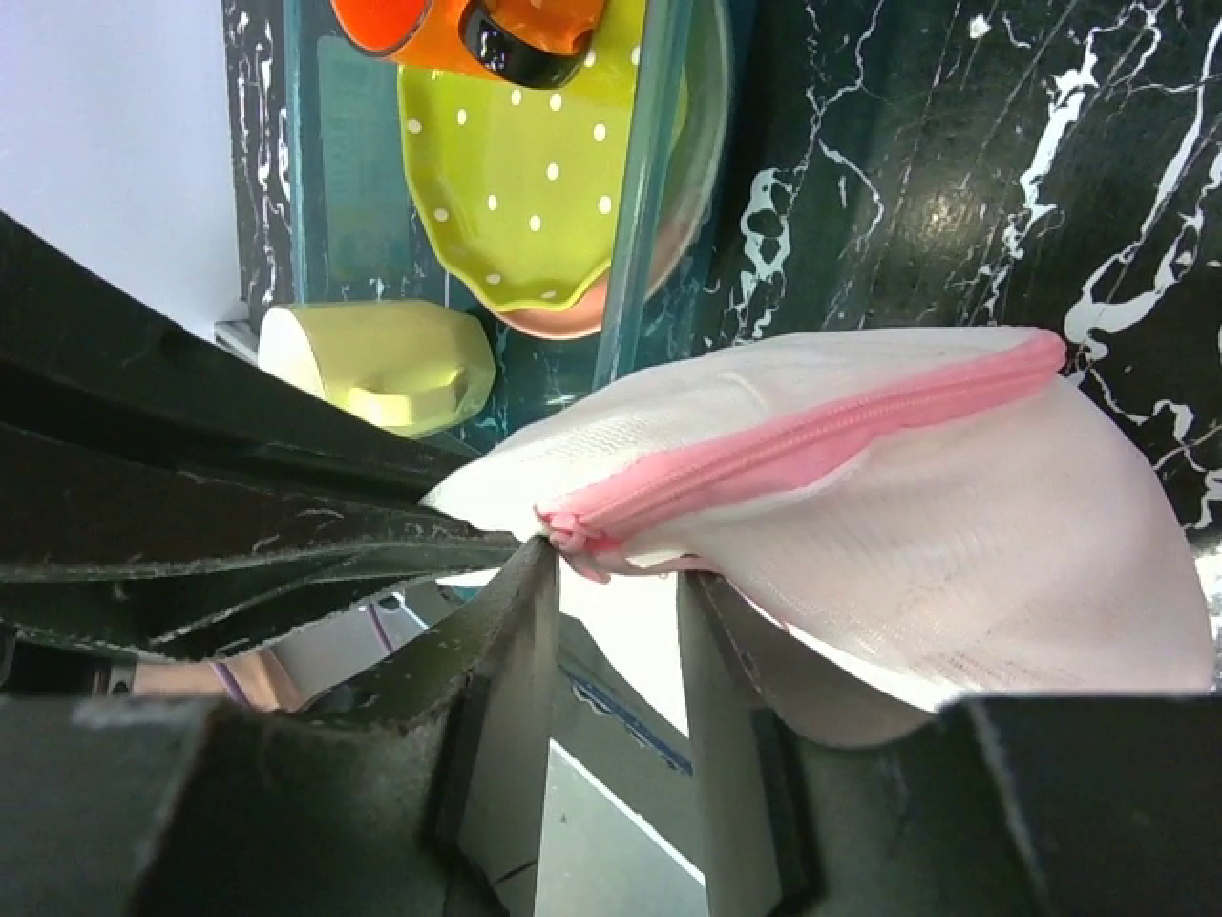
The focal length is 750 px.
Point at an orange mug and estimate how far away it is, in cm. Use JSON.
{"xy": [468, 46], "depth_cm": 26.2}
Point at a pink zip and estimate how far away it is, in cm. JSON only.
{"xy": [783, 453], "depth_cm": 12.3}
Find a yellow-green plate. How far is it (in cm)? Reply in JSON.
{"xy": [516, 170], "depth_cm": 36.8}
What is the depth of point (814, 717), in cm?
6.9
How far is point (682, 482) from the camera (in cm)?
12.0
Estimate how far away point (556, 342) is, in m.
0.408
